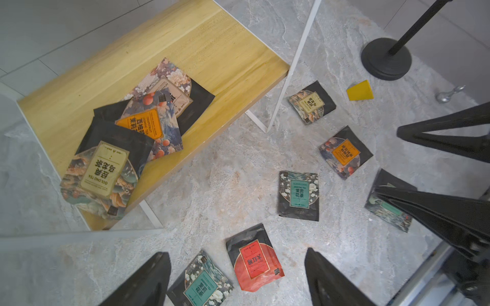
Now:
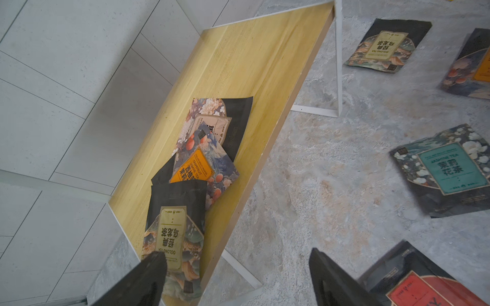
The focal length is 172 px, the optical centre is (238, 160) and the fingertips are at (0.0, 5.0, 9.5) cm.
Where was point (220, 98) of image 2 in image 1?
[189, 76]
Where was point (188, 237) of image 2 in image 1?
[123, 176]
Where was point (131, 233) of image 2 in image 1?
[51, 148]
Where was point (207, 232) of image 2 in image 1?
[141, 178]
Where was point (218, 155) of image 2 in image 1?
[171, 125]
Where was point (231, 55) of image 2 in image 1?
[213, 43]
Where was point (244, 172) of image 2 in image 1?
[187, 148]
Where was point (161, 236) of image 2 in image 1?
[95, 166]
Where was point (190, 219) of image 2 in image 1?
[130, 163]
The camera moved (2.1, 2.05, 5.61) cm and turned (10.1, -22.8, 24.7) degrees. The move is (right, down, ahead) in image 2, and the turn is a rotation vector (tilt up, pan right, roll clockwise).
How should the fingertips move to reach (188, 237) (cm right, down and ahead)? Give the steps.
Match in image 1: (123, 176)
Lens distortion: small
With the camera's turn undone = (123, 176) rotated by (-10.1, 22.8, -24.7) degrees = (221, 231)
Disparity in x = 221 - 188 = 33 px
Pixels from centre = 221 - 238 = -17 px
Depth = (focal length * move right - pixels from centre * move ahead) / disparity = (172 * 2.1 - (-17) * 5.61) / 33 = (361.2 - (-95.37)) / 33 = 456.57 / 33 = 13.8 cm
Right of the camera: about -4.0 cm
Down from the camera: about 5.8 cm
Offset = (right, down, depth) - fingertips = (-4.0, 5.8, 13.8) - (0.0, 5.0, 9.5) = (-4.0, 0.8, 4.3) cm
Between the fingers? no
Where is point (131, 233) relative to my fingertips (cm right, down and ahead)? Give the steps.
Match in image 1: (51, 148)
Lens distortion: small
With the camera's turn undone = (51, 148) rotated by (-10.1, 22.8, -24.7) degrees = (169, 226)
Disparity in x = 169 - 131 = 38 px
Pixels from centre = 169 - 238 = -69 px
Depth = (focal length * move right - pixels from centre * move ahead) / disparity = (172 * 2.1 - (-69) * 5.61) / 38 = (361.2 - (-387.09)) / 38 = 748.29 / 38 = 19.7 cm
Right of the camera: about -12.3 cm
Down from the camera: about 7.8 cm
Offset = (right, down, depth) - fingertips = (-12.3, 7.8, 19.7) - (0.0, 5.0, 9.5) = (-12.3, 2.8, 10.2) cm
Between the fingers? no
